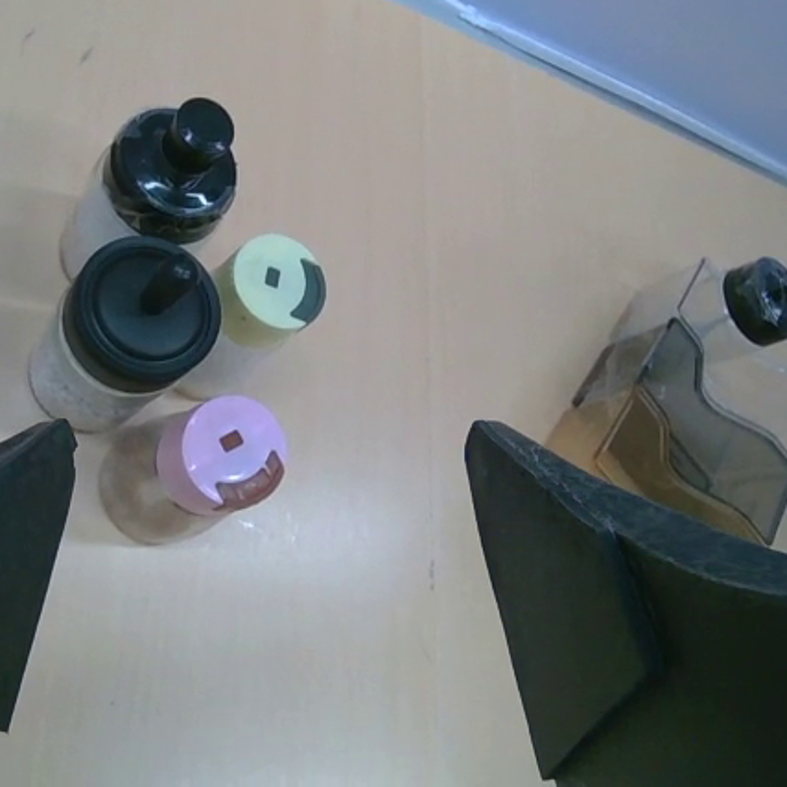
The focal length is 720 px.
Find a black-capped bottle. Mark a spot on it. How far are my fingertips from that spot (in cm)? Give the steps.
Where the fingertips would meet: pixel (269, 433), depth ≈ 14.9 cm
Black-capped bottle: pixel (164, 179), depth ≈ 30.3 cm
Ahead = object depth - fingertip depth = 30.3 - 14.9 = 15.4 cm
Right of the fingertips ≈ -5.0 cm
Down from the fingertips ≈ -9.0 cm
Total distance = √(ahead² + right² + down²) = √(15.4² + (-5.0)² + (-9.0)²) = 18.5 cm
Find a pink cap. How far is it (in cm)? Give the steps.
Pixel: (222, 450)
Opposite edges: (162, 485), (281, 429)
Apparent size = √((281 - 162)² + (485 - 429)²) = 132 px
Real size ≈ 5.4 cm
Distance = focal length × real size / apparent size = 720 × 5.4 / 132 = 29.5 cm
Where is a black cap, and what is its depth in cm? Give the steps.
Pixel: (142, 303)
Opposite edges: (88, 262), (192, 366)
Apparent size = √((192 - 88)² + (366 - 262)²) = 147 px
Real size ≈ 5.8 cm
Distance = focal length × real size / apparent size = 720 × 5.8 / 147 = 28.4 cm
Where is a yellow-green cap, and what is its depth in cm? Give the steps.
Pixel: (270, 284)
Opposite edges: (238, 249), (294, 332)
Apparent size = √((294 - 238)² + (332 - 249)²) = 100 px
Real size ≈ 4.4 cm
Distance = focal length × real size / apparent size = 720 × 4.4 / 100 = 31.7 cm
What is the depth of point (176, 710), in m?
0.354
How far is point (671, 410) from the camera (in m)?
0.507
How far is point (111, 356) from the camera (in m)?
0.277
